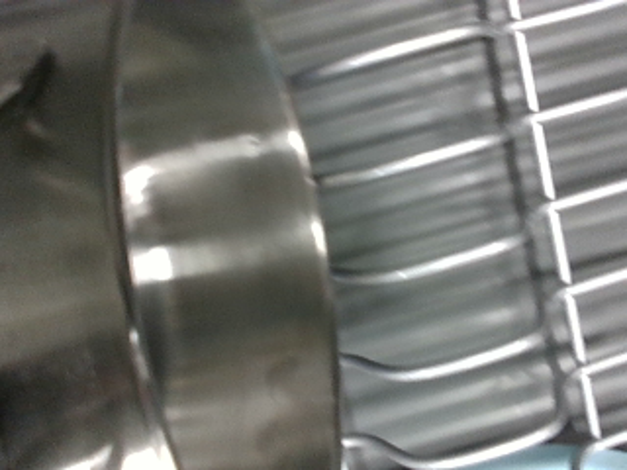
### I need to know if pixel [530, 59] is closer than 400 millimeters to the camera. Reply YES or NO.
YES

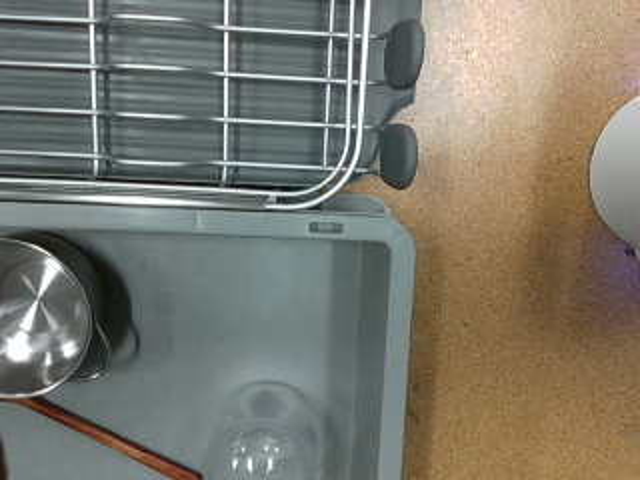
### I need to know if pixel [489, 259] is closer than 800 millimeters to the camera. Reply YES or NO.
YES

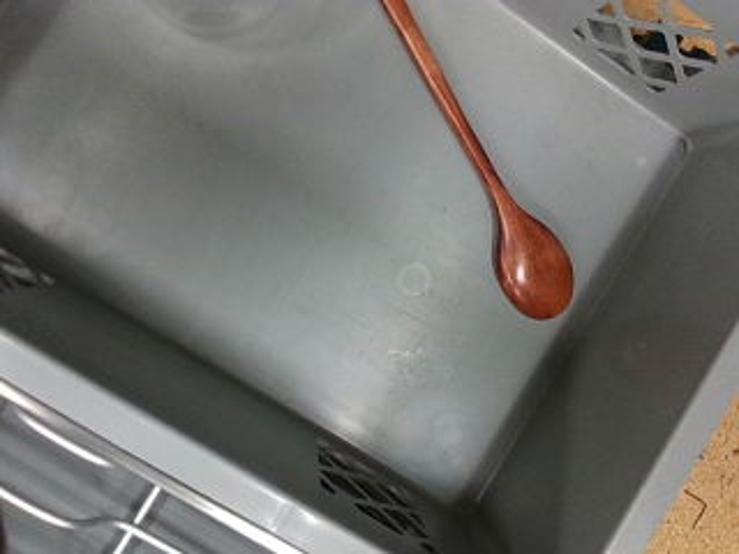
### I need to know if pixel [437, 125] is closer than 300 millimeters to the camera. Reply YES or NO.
NO

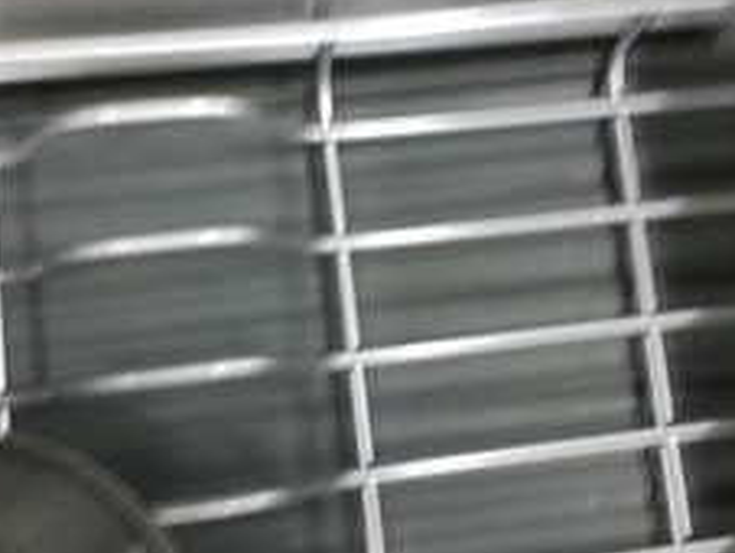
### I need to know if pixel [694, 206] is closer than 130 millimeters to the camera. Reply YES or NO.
NO

